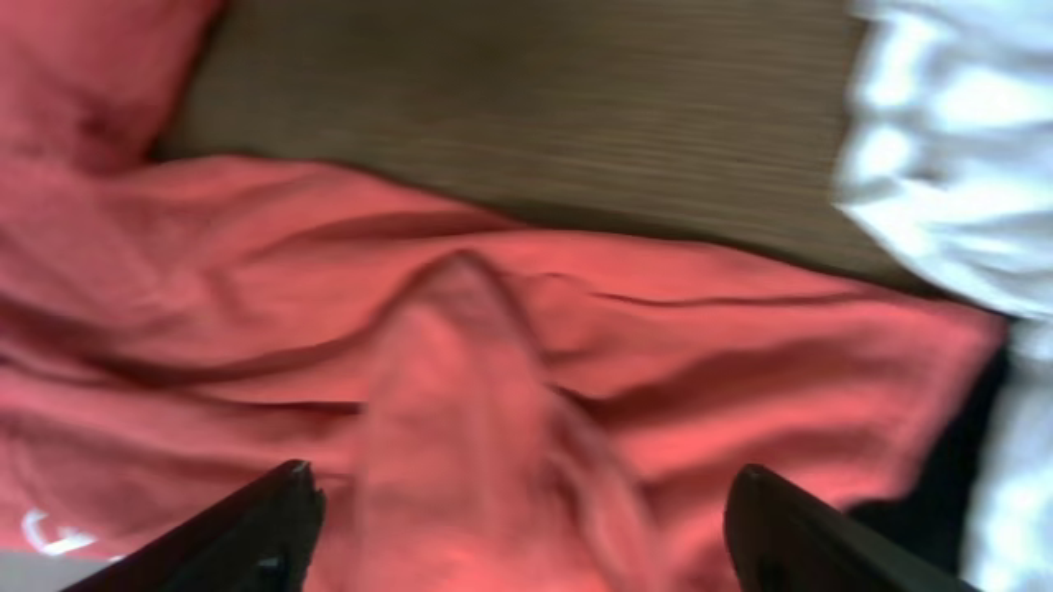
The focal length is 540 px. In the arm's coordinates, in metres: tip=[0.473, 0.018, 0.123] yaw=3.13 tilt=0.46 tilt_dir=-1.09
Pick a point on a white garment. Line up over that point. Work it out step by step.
White garment: at (945, 175)
Spot straight below the gripper: (594, 371)
Gap right in the image ≈ 0.118 m
Gap up in the image ≈ 0.073 m
Image right, in the arm's axes = (cos(yaw), sin(yaw)) = (cos(3.13), sin(3.13)) = (-1.000, 0.012)
Image up, in the arm's axes = (-sin(yaw), cos(yaw)) = (-0.012, -1.000)
Move = gap right · image right + gap up · image up = 0.118 · (-1.000, 0.012) + 0.073 · (-0.012, -1.000) = (-0.119, -0.072) m
Target = tip + move = (0.473, 0.018) + (-0.119, -0.072) = (0.354, -0.054) m
Length of the move = √((-0.119)² + (-0.072)²) = 0.139 m
Lined up before the move (within 0.02 m)? 0.139 ≥ 0.02, so no
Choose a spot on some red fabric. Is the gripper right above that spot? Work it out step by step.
Red fabric: at (528, 383)
Spot straight below the gripper: (594, 371)
Gap right in the image ≈ -0.027 m
Gap up in the image ≈ -0.007 m
Image right, in the arm's axes = (cos(yaw), sin(yaw)) = (cos(3.13), sin(3.13)) = (-1.000, 0.012)
Image up, in the arm's axes = (-sin(yaw), cos(yaw)) = (-0.012, -1.000)
Move = gap right · image right + gap up · image up = -0.027 · (-1.000, 0.012) + (-0.007) · (-0.012, -1.000) = (0.027, 0.007) m
Target = tip + move = (0.473, 0.018) + (0.027, 0.007) = (0.500, 0.025) m
Length of the move = √(0.027² + 0.007²) = 0.028 m
Lined up (within 0.02 m)? 0.028 ≥ 0.02, so no
